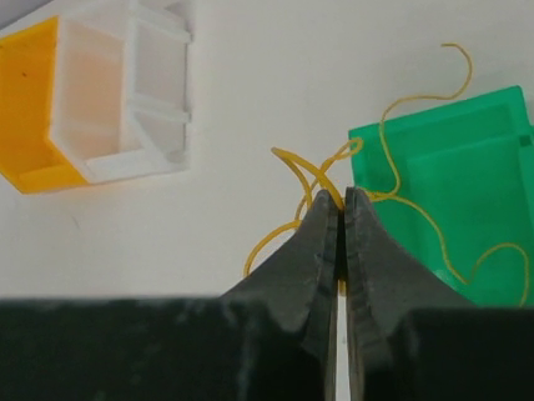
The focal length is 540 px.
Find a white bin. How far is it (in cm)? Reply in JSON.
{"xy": [95, 101], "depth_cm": 58.9}
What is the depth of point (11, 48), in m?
0.63
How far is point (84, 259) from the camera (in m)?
0.60
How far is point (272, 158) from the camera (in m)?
0.50
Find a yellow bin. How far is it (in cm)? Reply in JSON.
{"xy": [21, 154], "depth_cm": 62.4}
